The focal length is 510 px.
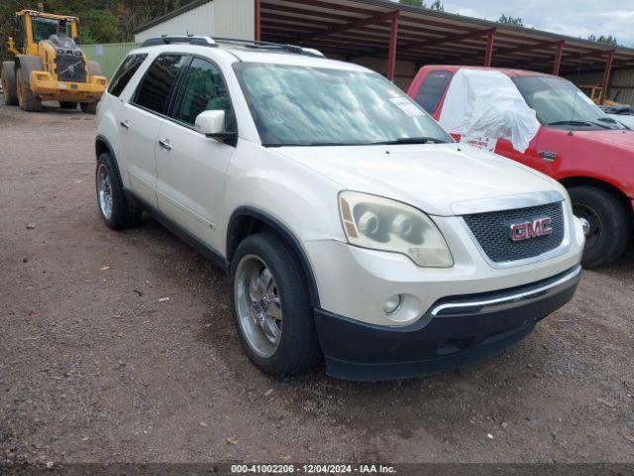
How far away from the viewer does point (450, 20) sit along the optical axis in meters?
17.5

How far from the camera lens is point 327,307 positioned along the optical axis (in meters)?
2.46

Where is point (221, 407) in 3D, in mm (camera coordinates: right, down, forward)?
(-512, 904, 2754)

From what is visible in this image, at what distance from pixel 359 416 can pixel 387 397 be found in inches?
9.7

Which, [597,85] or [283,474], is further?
[597,85]

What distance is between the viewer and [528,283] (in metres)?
2.64

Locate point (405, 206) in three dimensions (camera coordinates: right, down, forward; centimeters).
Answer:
(42, -15, 246)

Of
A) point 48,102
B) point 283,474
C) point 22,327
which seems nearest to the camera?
point 283,474

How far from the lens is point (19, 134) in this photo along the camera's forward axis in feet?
41.7

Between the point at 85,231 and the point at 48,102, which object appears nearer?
the point at 85,231

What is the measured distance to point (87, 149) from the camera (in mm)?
10992

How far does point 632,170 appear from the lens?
4633mm

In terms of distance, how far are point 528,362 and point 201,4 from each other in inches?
610

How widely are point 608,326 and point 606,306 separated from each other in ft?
1.32

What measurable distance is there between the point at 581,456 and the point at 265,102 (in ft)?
8.80

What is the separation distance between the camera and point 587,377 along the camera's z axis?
10.6 feet

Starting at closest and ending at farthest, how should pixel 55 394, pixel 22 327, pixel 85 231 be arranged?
pixel 55 394 < pixel 22 327 < pixel 85 231

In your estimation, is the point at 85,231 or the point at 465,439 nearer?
the point at 465,439

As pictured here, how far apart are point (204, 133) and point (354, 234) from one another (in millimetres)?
1372

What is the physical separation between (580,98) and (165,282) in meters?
5.12

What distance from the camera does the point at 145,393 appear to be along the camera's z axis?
2832mm

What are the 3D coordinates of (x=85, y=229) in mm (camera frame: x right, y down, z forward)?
(-2482, -90, 5520)

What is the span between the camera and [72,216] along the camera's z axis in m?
5.97
